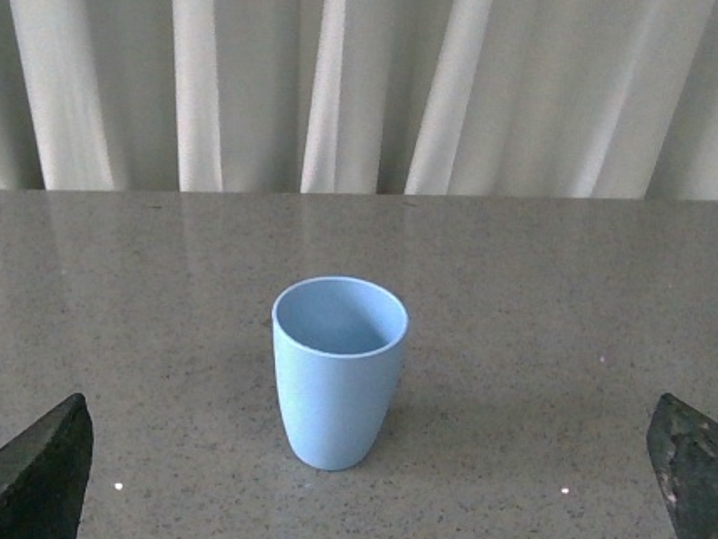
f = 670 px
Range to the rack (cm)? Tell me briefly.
I can't see the rack here.
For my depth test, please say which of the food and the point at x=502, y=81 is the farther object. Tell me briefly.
I can't spot any food.
